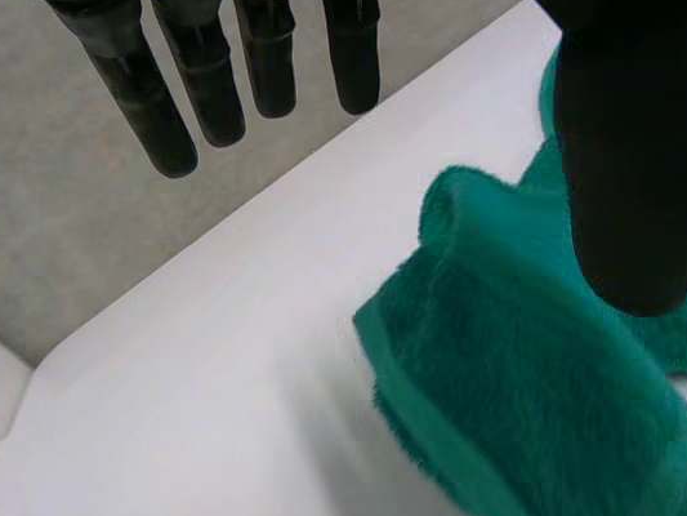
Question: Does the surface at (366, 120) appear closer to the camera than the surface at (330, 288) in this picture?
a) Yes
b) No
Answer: b

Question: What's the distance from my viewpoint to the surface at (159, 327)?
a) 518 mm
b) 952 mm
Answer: a

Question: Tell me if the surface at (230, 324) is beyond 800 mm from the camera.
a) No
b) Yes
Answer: a

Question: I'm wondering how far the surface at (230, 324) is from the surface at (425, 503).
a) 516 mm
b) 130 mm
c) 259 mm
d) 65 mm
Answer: c

